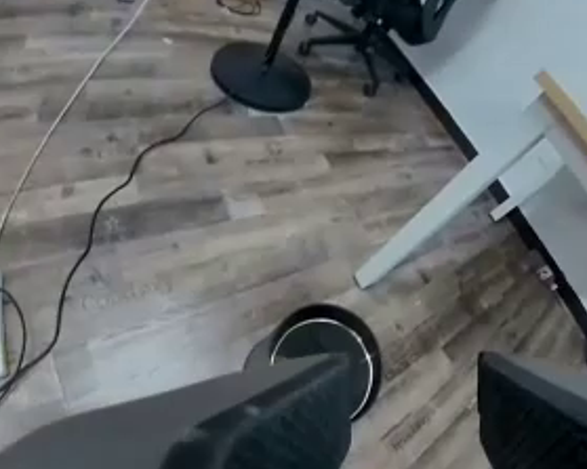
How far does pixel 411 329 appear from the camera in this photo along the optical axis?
1.018 metres

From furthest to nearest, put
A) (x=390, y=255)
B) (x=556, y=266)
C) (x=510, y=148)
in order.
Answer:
1. (x=556, y=266)
2. (x=390, y=255)
3. (x=510, y=148)

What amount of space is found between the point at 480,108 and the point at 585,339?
1.548 metres

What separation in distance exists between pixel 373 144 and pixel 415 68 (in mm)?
986

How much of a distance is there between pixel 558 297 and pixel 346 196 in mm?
1341

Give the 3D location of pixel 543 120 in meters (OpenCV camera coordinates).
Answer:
(0.400, -0.191, 0.399)

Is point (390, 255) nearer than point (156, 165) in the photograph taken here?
Yes

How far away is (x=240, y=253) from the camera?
38.52 inches

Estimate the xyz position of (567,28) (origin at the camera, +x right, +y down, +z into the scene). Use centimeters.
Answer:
(129.3, -107.7, 102.5)

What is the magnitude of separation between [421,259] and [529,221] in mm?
862

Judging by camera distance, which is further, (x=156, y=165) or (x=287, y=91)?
(x=287, y=91)

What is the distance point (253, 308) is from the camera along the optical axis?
0.910 metres

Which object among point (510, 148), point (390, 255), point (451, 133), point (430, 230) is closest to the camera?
point (510, 148)

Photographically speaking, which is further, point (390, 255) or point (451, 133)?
point (451, 133)

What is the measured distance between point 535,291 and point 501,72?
50.47 inches

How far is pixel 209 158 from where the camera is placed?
1.106 meters

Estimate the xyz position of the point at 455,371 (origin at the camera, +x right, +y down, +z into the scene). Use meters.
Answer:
(0.520, 0.493, 0.979)

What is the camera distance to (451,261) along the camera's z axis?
1.239 meters

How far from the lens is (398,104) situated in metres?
1.761

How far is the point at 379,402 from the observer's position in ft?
2.839

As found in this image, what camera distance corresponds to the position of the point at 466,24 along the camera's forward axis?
1532 millimetres

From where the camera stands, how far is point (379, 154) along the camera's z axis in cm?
143.7

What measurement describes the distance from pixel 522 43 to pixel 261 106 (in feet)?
4.709
